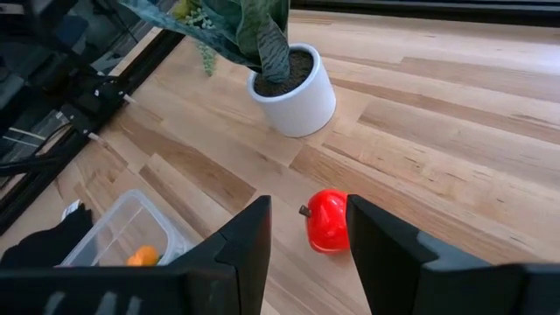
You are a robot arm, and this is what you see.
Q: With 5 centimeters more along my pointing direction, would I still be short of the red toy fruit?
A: Yes.
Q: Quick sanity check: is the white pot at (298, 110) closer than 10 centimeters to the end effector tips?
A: No.
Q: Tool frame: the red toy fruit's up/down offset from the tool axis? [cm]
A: 7.6 down
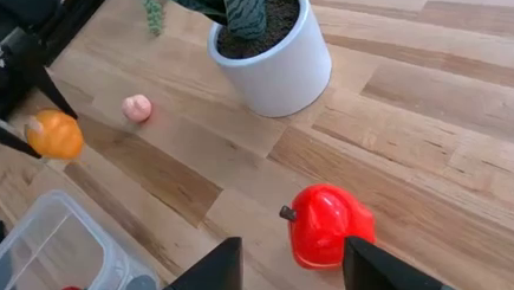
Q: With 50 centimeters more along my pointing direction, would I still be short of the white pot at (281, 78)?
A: No.
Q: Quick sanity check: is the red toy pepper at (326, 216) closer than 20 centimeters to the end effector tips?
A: Yes.
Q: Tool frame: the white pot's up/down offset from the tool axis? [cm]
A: 2.8 up
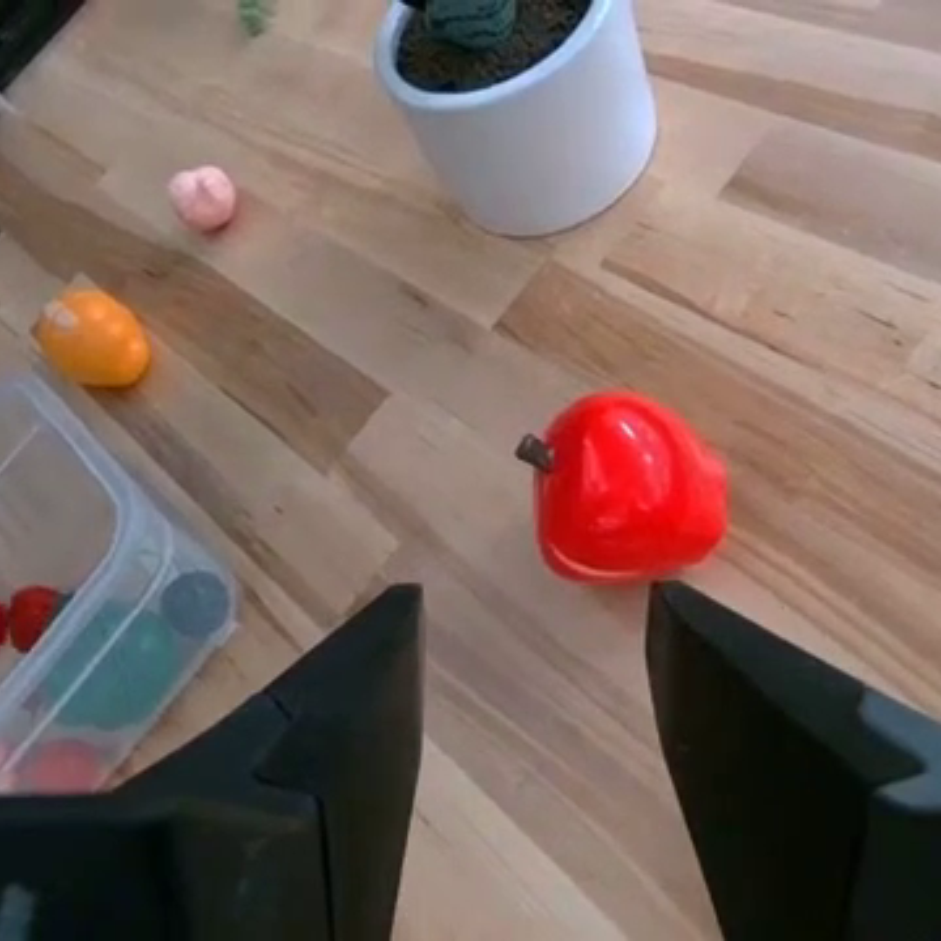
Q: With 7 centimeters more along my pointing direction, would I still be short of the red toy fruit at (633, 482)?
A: Yes.
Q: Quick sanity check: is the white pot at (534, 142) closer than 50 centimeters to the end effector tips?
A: Yes.
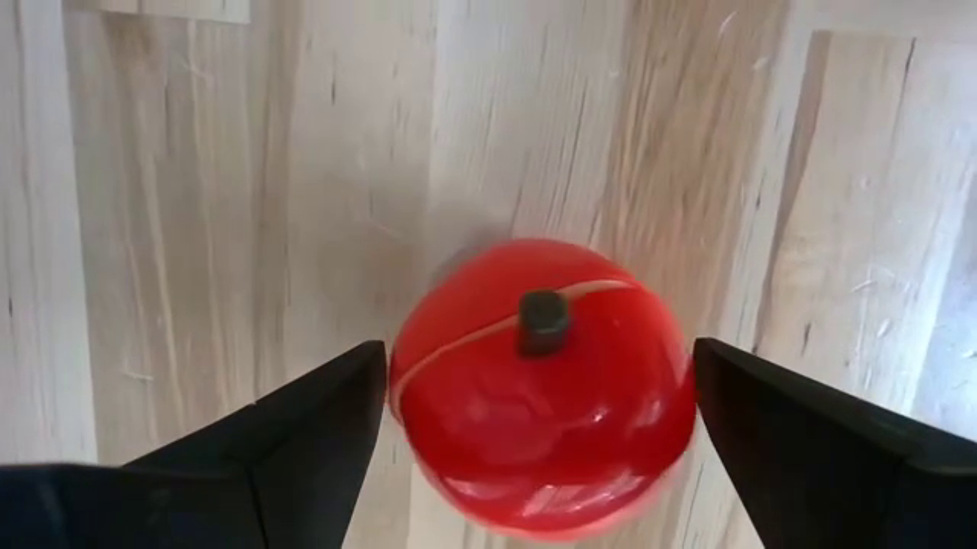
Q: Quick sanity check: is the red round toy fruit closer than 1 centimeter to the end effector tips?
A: No.
